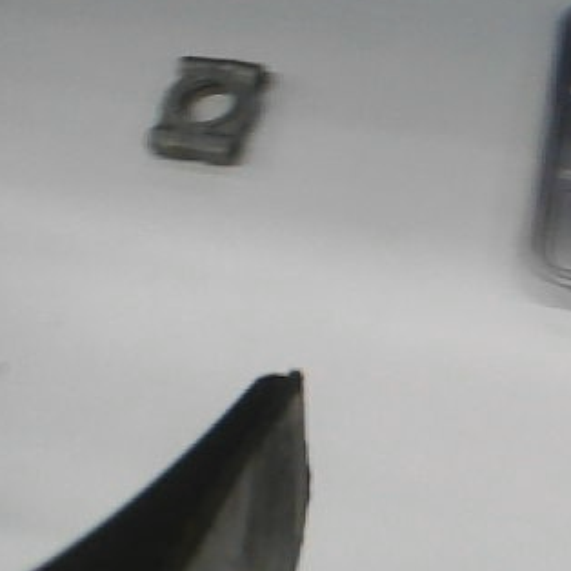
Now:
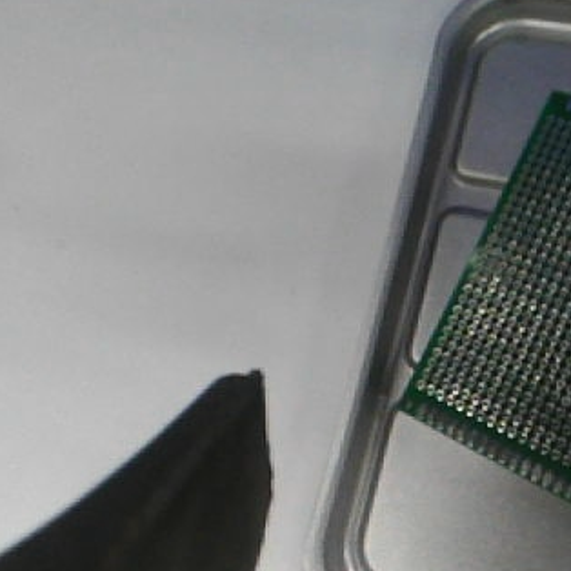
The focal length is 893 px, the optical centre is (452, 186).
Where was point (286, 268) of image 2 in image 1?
[482, 137]
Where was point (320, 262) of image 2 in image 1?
[502, 134]
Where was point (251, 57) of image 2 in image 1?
[449, 40]
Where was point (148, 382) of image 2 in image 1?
[406, 194]
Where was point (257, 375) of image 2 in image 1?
on the gripper
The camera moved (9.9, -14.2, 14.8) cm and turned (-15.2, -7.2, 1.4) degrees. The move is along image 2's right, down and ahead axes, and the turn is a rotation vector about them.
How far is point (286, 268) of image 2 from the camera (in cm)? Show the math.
In image 1: (482, 137)
Lens distortion: small
Corrected for the turn = (482, 137) rotated by (15.2, 7.2, -1.4) degrees = (596, -115)
Parallax in y = -115 − 268 = -383 px
Pixels from centre = -115 − 186 = -301 px
Depth = (focal length × move down − pixels from centre × move ahead) / parallax = (893 × (-14.2) − (-301) × 14.8) / (-383) = (-12680.6 − (-4454.8)) / (-383) = -8225.8 / (-383) = 21.5 cm
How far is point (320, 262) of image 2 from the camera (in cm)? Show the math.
In image 1: (502, 134)
Lens distortion: small
Corrected for the turn = (502, 134) rotated by (15.2, 7.2, -1.4) degrees = (618, -119)
Parallax in y = -119 − 262 = -381 px
Pixels from centre = -119 − 186 = -305 px
Depth = (focal length × move down − pixels from centre × move ahead) / parallax = (893 × (-14.2) − (-305) × 14.8) / (-381) = (-12680.6 − (-4514)) / (-381) = -8166.6 / (-381) = 21.4 cm
